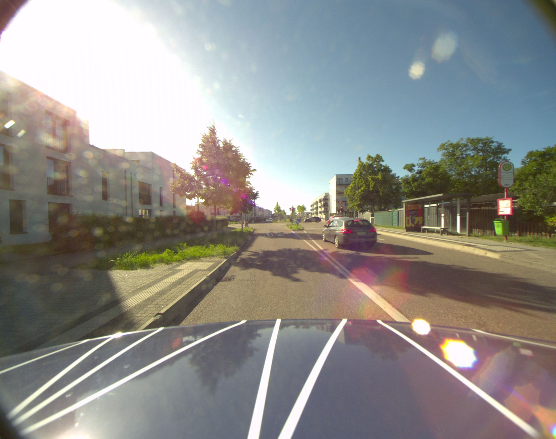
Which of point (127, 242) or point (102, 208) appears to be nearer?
point (127, 242)

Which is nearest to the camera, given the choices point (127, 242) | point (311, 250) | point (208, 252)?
point (208, 252)

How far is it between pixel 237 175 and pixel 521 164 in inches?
1822

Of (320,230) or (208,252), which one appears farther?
(320,230)

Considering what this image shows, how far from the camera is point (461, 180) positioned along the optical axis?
29.2 m

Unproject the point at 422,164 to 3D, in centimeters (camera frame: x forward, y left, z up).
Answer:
(3127, -2297, 918)

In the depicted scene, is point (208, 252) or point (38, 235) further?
point (38, 235)

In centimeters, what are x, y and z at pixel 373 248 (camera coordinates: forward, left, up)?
(913, -440, -125)

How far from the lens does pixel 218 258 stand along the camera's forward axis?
7763 mm

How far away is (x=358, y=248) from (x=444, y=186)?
90.2 ft

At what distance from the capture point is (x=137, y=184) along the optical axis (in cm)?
1983

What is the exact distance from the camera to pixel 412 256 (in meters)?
7.85

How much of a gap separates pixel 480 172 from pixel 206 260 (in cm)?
3930

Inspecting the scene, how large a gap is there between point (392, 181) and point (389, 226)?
42.6ft

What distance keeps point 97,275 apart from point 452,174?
42.2 metres

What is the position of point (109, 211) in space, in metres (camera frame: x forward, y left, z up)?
(16.48, 14.31, 0.83)

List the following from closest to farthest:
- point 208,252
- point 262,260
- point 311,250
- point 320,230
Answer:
point 262,260 < point 208,252 < point 311,250 < point 320,230

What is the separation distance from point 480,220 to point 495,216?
85cm

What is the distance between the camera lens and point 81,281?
15.9ft

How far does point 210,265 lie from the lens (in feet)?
21.9

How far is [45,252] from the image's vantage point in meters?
8.44

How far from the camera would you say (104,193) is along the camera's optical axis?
16.2 metres

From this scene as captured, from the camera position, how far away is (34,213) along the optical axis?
446 inches
